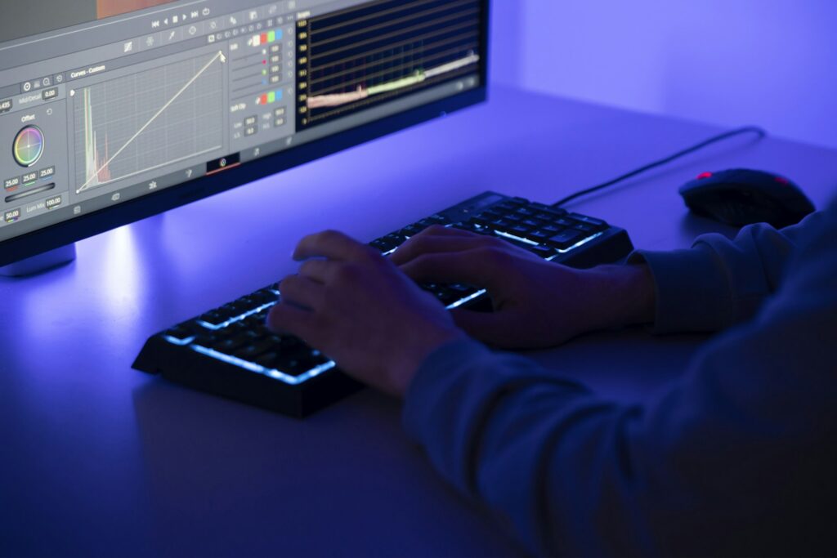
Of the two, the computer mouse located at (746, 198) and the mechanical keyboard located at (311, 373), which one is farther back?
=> the computer mouse
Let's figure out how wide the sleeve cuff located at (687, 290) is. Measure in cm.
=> 8.2 centimetres
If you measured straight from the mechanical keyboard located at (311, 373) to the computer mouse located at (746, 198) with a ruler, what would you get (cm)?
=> 50.5 centimetres
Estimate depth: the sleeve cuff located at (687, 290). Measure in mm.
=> 1274 millimetres
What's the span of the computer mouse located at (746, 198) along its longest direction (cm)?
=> 11.7 centimetres
